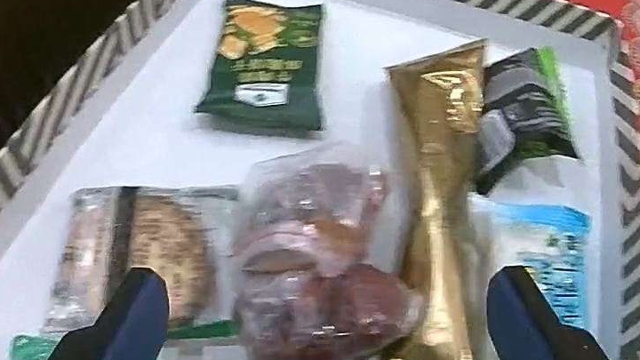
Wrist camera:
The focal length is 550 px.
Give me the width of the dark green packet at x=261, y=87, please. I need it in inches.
around 1.9in
